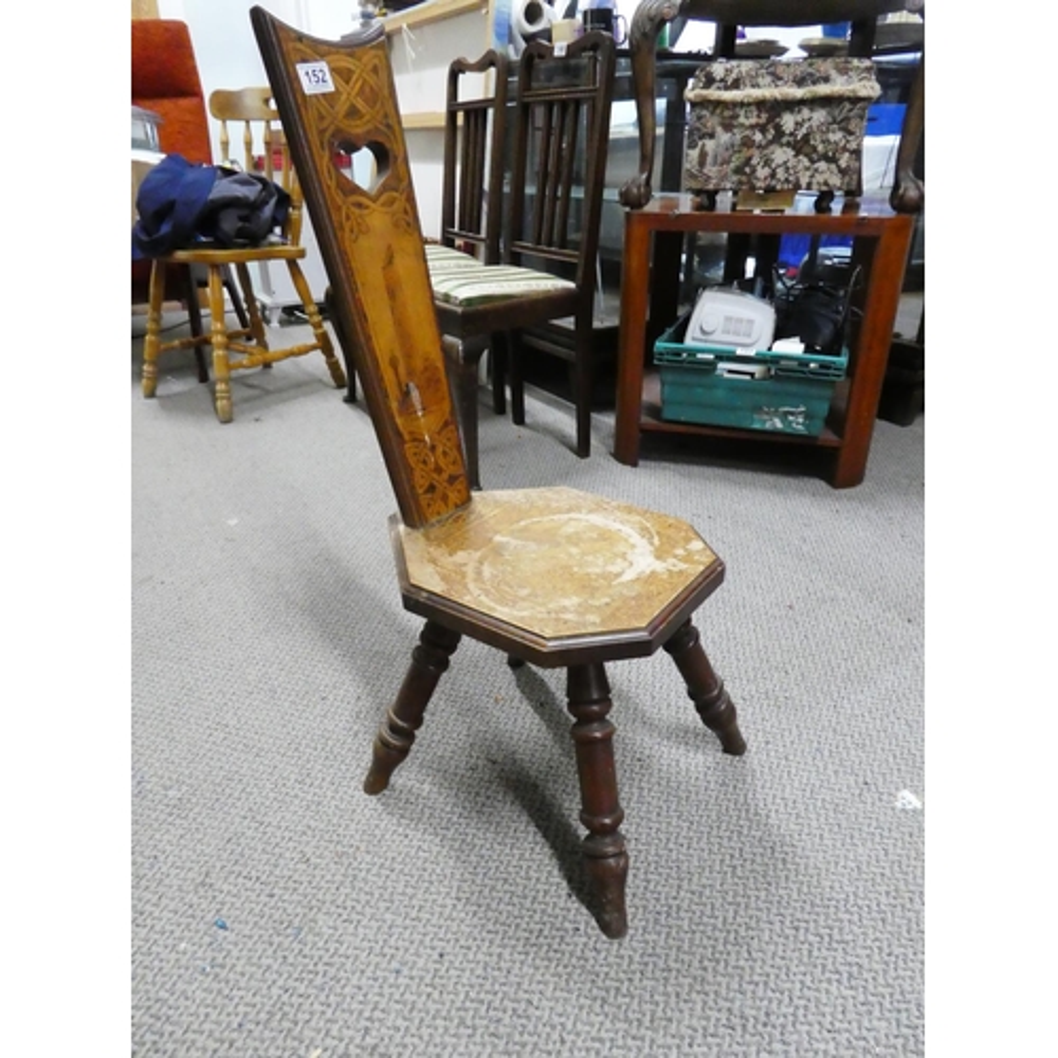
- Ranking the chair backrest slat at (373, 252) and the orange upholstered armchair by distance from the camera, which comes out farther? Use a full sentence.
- Seen from the camera, of the chair backrest slat at (373, 252) and the orange upholstered armchair the further one is the orange upholstered armchair.
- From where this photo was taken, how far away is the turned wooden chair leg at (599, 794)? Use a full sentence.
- The distance between the lens and the turned wooden chair leg at (599, 794) is 1.10 metres.
